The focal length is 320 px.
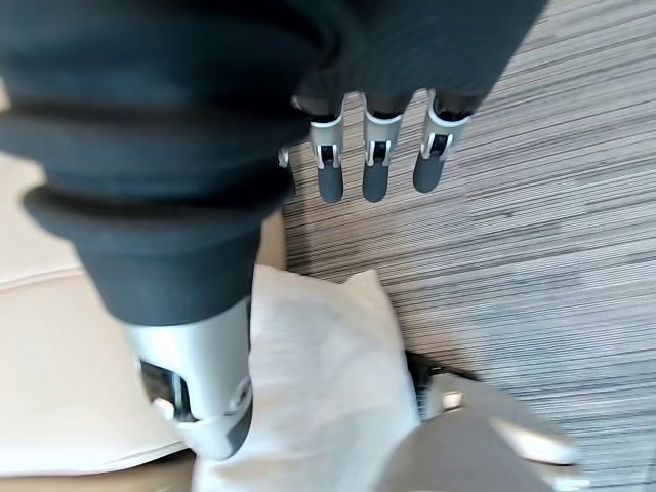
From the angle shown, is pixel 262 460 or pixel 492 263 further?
pixel 492 263

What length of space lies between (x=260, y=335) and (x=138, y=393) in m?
0.127

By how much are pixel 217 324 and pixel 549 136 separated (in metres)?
0.730

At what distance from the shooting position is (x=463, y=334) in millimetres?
553

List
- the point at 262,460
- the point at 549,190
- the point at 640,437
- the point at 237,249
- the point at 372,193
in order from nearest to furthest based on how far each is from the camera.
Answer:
1. the point at 237,249
2. the point at 372,193
3. the point at 262,460
4. the point at 640,437
5. the point at 549,190

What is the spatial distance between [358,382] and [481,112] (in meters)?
0.585

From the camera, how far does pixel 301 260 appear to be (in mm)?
680

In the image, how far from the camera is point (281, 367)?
0.314m

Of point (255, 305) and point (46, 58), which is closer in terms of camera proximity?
point (46, 58)

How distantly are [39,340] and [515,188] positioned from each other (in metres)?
0.735

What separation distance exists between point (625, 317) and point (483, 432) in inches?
17.81

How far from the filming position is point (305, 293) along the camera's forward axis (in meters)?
0.375

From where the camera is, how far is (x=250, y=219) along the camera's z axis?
64mm

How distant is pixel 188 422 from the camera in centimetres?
8.3

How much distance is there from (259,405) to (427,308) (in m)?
0.384

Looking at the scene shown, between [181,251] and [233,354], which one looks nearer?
[181,251]

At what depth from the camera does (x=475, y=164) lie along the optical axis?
0.621m

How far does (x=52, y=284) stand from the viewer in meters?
0.360

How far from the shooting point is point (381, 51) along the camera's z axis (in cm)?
6.2

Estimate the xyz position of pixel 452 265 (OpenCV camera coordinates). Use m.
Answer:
(0.251, 0.009, 0.587)

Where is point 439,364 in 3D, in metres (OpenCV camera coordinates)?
(0.213, 0.176, 0.551)

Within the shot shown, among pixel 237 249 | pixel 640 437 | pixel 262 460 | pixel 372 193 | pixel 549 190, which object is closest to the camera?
pixel 237 249

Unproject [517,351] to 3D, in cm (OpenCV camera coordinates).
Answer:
(32.8, 14.6, 52.5)
